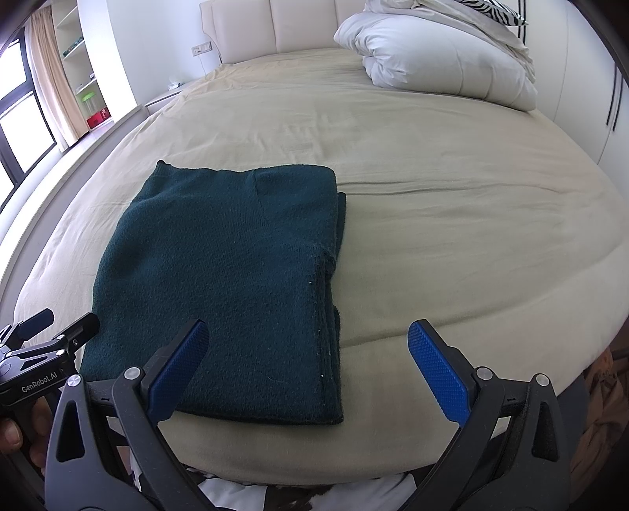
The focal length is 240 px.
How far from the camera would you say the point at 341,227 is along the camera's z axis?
0.195m

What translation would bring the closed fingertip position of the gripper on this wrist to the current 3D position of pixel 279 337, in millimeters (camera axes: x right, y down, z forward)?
(-15, 10, -2)

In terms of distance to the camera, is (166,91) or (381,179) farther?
(166,91)

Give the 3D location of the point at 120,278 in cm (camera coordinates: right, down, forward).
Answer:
(-15.2, 2.1, 15.7)

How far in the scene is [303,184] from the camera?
200 millimetres

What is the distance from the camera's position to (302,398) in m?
0.106

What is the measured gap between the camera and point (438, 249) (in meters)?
0.174

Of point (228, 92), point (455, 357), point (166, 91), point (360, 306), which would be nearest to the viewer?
point (455, 357)

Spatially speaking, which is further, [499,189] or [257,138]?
[257,138]

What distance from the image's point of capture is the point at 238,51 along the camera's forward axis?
121.0 centimetres

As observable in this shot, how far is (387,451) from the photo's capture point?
3.71 inches

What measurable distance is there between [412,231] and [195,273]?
17.4cm

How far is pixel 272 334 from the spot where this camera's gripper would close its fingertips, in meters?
0.021

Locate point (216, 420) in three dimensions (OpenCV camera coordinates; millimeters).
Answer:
(-53, 101, 114)

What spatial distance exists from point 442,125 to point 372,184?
244 millimetres

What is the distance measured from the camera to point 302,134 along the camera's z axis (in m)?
0.312

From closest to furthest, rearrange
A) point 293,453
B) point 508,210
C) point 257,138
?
point 293,453, point 508,210, point 257,138

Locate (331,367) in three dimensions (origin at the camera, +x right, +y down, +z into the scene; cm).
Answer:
(1.4, 5.9, 11.6)

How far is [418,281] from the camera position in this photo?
6.27 inches

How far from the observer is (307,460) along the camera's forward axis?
97 millimetres

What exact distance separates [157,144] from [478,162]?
1.852 ft

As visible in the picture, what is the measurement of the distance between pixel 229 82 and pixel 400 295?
3.015 ft

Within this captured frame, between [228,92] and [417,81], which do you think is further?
[228,92]

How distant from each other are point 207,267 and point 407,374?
0.149m

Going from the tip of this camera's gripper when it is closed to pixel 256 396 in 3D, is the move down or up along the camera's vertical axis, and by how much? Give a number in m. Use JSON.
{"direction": "down", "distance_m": 0.039}

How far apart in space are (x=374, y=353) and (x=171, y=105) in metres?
0.938

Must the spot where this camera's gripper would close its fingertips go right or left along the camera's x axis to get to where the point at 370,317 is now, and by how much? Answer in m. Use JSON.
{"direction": "right", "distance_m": 0.042}
